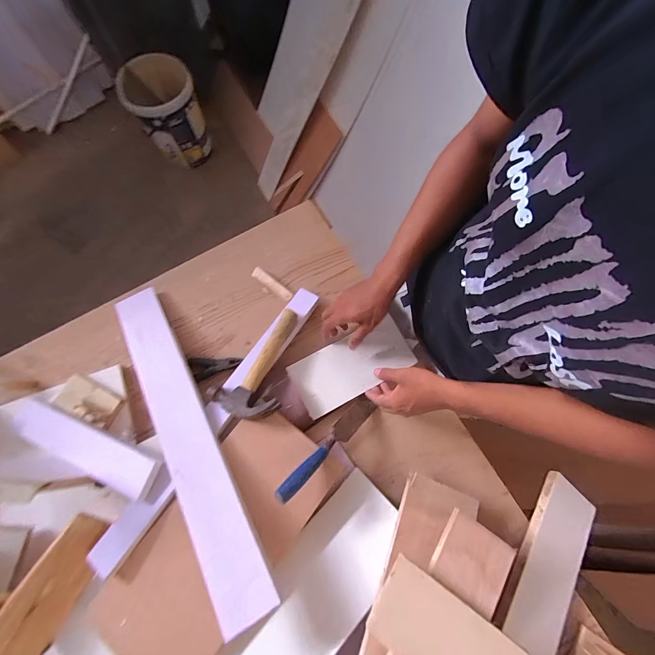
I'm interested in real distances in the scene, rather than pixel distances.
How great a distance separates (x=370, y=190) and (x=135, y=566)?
1.409 m

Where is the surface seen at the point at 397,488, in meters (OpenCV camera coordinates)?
(0.127, 0.292, 0.549)

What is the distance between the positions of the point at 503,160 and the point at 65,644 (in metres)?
0.839

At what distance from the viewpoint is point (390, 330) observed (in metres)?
0.606

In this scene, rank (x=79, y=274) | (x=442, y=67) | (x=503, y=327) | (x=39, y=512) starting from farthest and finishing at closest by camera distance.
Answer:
(x=79, y=274) > (x=442, y=67) > (x=39, y=512) > (x=503, y=327)

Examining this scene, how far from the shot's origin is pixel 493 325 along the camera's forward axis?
1.251ft

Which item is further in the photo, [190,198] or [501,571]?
[190,198]

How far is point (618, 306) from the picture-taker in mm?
220

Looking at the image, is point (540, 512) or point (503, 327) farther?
point (540, 512)

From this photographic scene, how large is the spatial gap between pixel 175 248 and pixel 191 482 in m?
1.317

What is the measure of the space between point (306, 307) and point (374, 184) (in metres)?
0.977

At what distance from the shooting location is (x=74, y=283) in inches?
55.28

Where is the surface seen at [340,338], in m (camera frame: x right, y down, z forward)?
(0.025, 0.021, 0.614)

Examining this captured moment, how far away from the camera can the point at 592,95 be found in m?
0.193

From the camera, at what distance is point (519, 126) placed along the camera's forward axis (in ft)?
0.843

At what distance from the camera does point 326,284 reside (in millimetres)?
658

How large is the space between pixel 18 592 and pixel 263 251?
0.654 m

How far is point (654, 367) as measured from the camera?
219 mm

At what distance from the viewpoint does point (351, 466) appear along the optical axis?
558mm

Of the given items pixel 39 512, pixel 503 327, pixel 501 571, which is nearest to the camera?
pixel 503 327

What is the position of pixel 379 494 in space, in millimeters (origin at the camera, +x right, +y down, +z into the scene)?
(93, 296, 538)

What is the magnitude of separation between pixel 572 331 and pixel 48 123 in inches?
90.74
